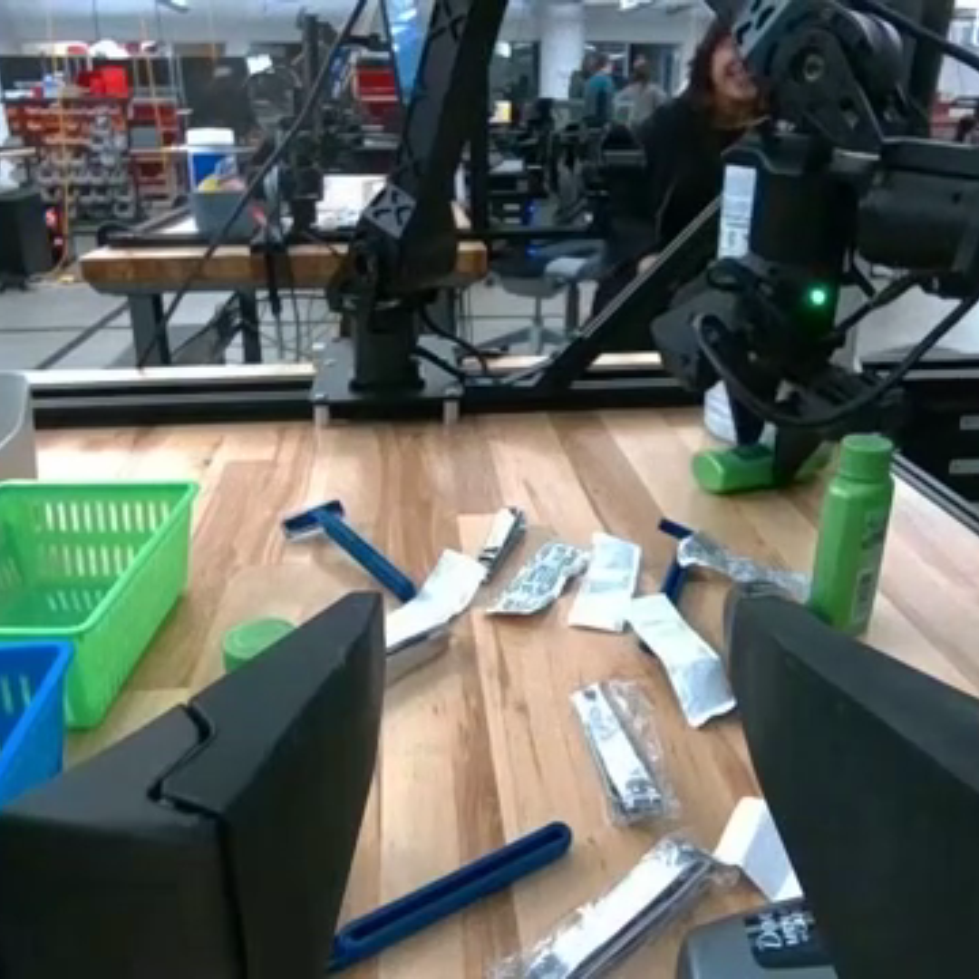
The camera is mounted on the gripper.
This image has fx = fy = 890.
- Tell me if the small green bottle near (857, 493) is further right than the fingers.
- yes
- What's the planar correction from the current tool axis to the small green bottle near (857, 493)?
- right by 6.2 inches; down by 3.1 inches
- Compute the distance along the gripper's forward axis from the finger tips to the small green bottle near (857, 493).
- 11.1 inches
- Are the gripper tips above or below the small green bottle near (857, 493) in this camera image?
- below
